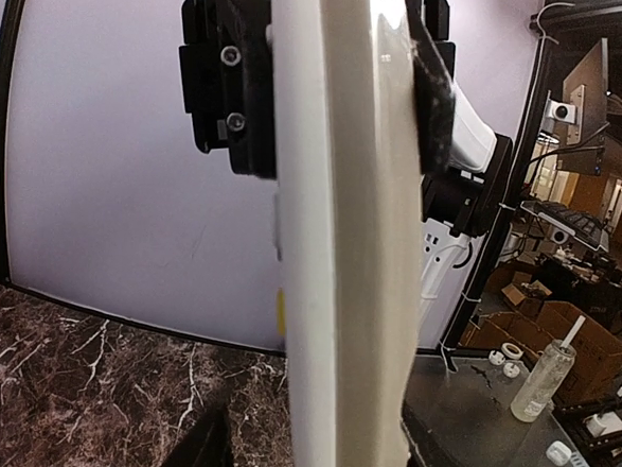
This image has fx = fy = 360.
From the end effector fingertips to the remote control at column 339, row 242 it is 6.5 centimeters.
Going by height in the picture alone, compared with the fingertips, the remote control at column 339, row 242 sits higher.
